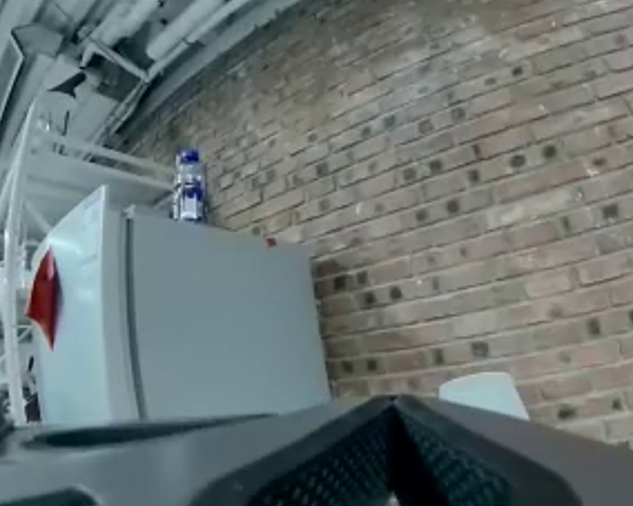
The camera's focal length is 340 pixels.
[request] Need depth of pixel (431,295) from the camera.
[reply] Approximately 78.5 cm
[request] I want to know how far pixel (85,286) is from the camera.
[reply] Approximately 50.6 cm
[request] Which sits closer to the camera, pixel (520,355) or pixel (404,108), in this frame?
[reply] Pixel (520,355)
[request] how far away is pixel (230,112) from pixel (431,295)
[reply] Approximately 107.8 cm
